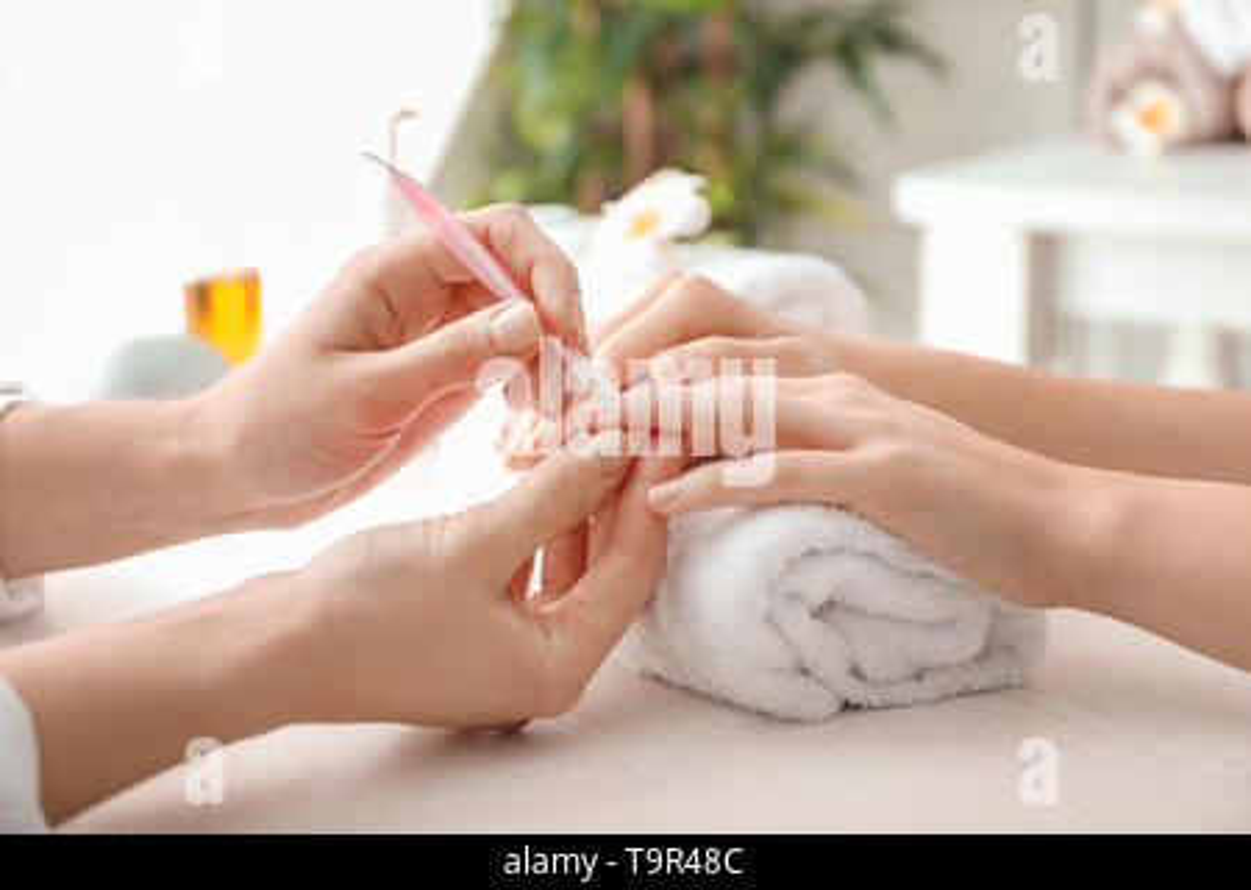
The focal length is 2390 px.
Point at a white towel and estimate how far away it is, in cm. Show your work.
Location: (824, 618)
Endpoints: (651, 602), (1041, 641)
Size in pixels = sqrt((1041 - 651)^2 + (641 - 602)^2) = 392 px
Real size: about 14.0 cm
Distance = focal length * real size / size in pixels = 2390 * 14.0 / 392 = 85.4 cm
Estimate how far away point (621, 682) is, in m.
0.892
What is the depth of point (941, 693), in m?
0.874
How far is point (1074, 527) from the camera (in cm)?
86.2
